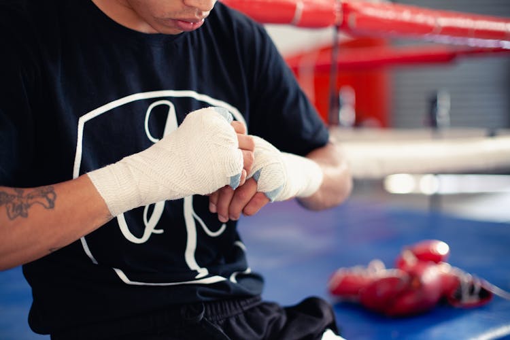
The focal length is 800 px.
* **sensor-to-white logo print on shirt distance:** 45.2 in.
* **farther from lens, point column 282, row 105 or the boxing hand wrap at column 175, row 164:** Point column 282, row 105.
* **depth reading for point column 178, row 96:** 46.0 in.
